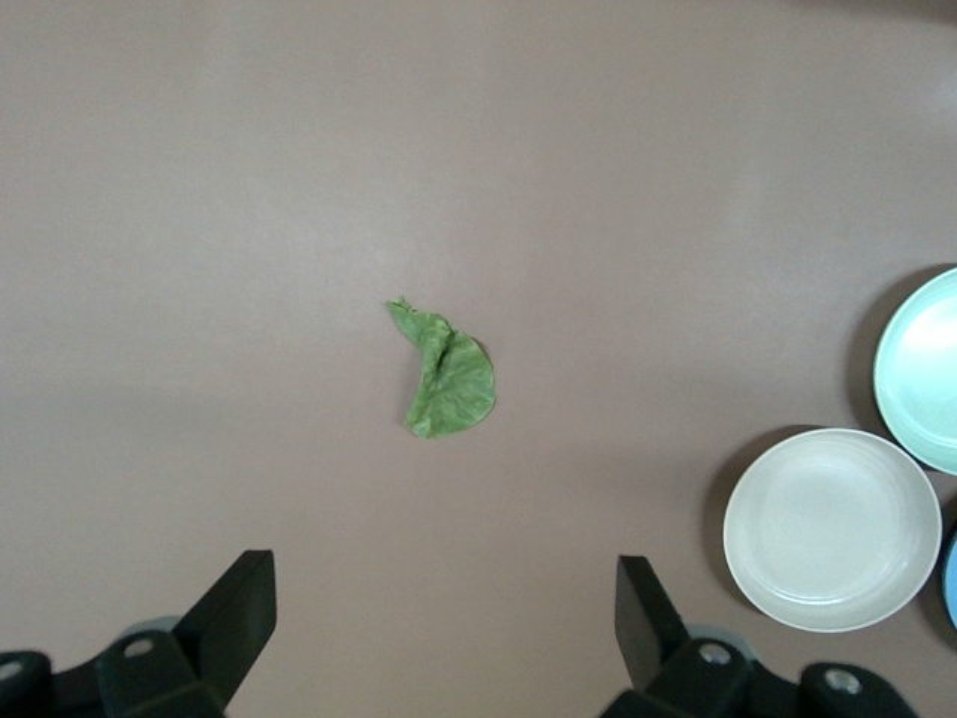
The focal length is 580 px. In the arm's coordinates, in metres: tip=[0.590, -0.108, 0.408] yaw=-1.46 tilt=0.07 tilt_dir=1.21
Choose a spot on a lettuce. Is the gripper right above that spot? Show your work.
Lettuce: pixel (447, 382)
Spot straight below the gripper: (500, 404)
Offset right in the picture ≈ -0.051 m
Offset up in the picture ≈ 0.024 m
Picture right, in the arm's axes = (cos(yaw), sin(yaw)) = (cos(-1.46), sin(-1.46)) = (0.111, -0.994)
Picture up, in the arm's axes = (-sin(yaw), cos(yaw)) = (0.994, 0.111)
Move = offset right × picture right + offset up × picture up = -0.051 × (0.111, -0.994) + 0.024 × (0.994, 0.111) = (0.018, 0.053) m
Target = tip + move = (0.590, -0.108) + (0.018, 0.053) = (0.608, -0.055) m
Length of the move = √(0.018² + 0.053²) = 0.056 m
Lined up (within 0.02 m)? 0.056 ≥ 0.02, so no
